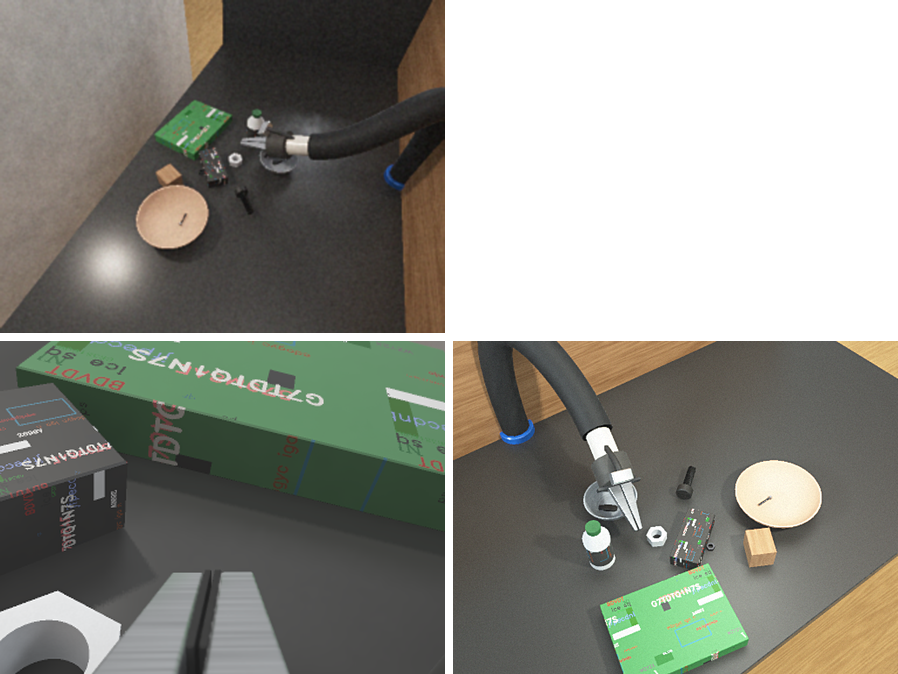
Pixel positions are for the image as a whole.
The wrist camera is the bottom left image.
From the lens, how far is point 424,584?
0.20 m

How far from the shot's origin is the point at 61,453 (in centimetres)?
17.1

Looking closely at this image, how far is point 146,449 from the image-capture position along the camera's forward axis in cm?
22.8

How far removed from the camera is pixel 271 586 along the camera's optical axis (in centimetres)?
18.6

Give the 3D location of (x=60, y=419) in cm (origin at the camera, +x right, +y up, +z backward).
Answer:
(-6.2, 3.4, -18.6)

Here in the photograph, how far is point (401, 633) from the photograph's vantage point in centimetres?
17.8

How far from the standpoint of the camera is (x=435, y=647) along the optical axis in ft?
0.58

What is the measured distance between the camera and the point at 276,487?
229mm

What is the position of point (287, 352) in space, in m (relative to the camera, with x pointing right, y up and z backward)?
(0.040, 0.095, -0.277)

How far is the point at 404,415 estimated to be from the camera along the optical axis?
24.1cm

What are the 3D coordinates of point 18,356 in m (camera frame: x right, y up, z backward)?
(-0.120, 0.090, -0.285)

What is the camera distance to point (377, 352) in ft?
0.99
